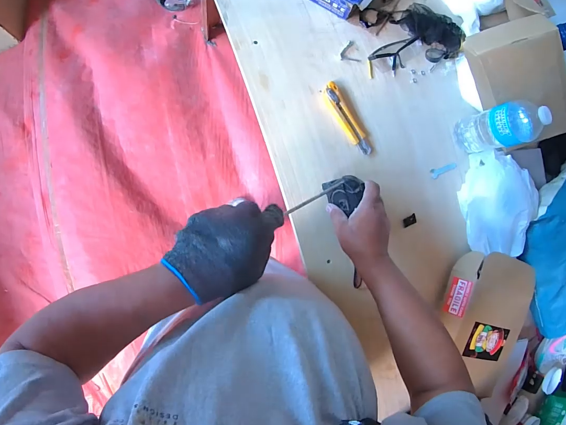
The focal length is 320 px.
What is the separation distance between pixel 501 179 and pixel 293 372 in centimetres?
53.1

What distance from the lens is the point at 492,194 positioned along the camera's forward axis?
534 millimetres

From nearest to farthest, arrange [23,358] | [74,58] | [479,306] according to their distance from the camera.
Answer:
1. [23,358]
2. [479,306]
3. [74,58]

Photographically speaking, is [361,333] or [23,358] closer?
[23,358]

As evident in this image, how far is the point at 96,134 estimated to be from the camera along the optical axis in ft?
3.70

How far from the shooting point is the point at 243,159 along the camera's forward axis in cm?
131.2

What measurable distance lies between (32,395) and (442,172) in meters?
0.75

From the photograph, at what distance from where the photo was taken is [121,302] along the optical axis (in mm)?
284

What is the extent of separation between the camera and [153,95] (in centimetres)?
118.7

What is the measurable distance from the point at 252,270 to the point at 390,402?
0.53 m

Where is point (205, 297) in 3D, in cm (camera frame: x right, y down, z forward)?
(-8.1, 8.9, 32.3)

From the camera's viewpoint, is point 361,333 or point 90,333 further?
point 361,333

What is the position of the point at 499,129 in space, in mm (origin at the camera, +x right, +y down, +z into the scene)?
(402, -164, 485)

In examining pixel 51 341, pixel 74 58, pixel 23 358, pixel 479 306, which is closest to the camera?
pixel 23 358

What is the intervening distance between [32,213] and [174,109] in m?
0.80

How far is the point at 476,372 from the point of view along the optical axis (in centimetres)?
54.1

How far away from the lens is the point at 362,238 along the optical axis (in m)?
0.48

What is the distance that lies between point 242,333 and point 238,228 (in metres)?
0.11

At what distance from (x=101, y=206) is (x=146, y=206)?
0.617 ft

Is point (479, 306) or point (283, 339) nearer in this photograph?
point (283, 339)

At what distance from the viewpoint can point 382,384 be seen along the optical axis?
611 mm

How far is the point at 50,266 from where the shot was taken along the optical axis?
1.14 metres

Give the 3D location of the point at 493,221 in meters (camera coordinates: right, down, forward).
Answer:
(0.431, 0.005, 0.554)
